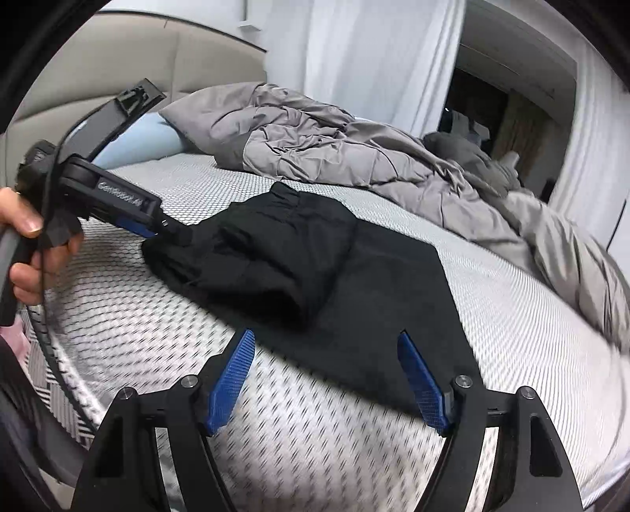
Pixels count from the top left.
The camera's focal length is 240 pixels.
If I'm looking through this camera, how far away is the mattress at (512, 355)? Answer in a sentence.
The camera is 218 mm from the mattress at (512, 355).
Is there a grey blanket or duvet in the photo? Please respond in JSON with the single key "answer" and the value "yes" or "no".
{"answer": "yes"}
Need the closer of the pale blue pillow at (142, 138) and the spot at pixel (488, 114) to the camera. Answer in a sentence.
The pale blue pillow at (142, 138) is nearer.
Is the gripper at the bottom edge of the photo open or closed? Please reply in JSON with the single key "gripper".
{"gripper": "open"}
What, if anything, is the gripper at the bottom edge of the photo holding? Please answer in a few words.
Nothing
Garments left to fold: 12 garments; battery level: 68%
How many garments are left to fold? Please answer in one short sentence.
There are 12 garments left to fold.
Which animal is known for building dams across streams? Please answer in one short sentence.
The beaver is known for building dams across streams.
